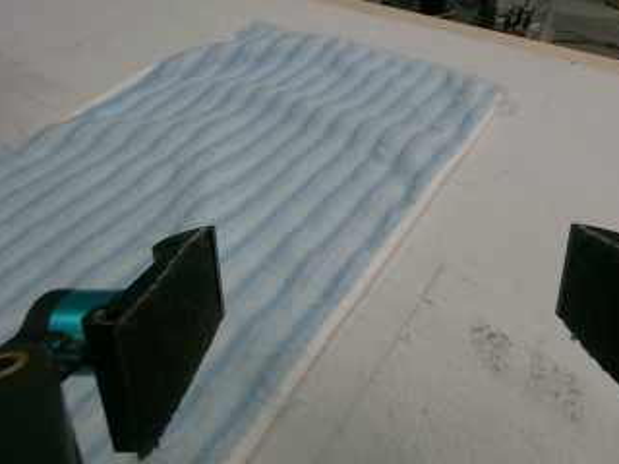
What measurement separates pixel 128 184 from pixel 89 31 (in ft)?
0.88

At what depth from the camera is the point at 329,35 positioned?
40.2 centimetres

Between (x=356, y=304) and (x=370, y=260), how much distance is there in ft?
0.09

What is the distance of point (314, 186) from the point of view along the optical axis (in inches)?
10.07

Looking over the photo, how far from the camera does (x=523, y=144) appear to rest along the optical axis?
0.27 m

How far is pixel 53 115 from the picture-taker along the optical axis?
332 millimetres

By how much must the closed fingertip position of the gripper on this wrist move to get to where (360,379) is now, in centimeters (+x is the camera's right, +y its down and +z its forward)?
(0.3, 5.5, 6.2)

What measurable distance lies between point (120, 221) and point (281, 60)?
0.685ft

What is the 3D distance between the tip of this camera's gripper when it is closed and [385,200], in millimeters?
137

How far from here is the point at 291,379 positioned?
0.575 feet

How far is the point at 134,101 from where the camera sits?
339 mm

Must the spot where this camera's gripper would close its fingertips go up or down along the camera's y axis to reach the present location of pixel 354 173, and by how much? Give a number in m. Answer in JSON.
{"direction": "up", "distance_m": 0.043}

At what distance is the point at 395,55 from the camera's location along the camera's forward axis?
0.37 m

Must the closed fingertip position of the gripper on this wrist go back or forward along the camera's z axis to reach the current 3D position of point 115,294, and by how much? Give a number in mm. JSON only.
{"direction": "back", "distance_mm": 32}

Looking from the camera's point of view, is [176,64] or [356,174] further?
[176,64]

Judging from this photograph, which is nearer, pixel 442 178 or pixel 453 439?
pixel 453 439

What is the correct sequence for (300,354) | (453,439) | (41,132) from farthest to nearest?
(41,132)
(300,354)
(453,439)

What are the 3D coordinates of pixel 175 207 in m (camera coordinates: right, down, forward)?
(-0.077, -0.014, 0.251)

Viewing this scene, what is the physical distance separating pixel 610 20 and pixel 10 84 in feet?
8.00

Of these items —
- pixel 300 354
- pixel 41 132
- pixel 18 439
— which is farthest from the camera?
pixel 41 132

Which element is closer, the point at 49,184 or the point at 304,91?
the point at 49,184

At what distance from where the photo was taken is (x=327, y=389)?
17.2 cm

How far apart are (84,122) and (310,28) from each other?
22.7 cm

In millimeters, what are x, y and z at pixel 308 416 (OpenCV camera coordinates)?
(0, 72, 165)

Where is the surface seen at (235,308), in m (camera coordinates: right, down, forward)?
(-0.034, 0.036, 0.201)

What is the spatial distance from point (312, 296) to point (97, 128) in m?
0.22

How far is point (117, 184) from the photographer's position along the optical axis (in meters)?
0.27
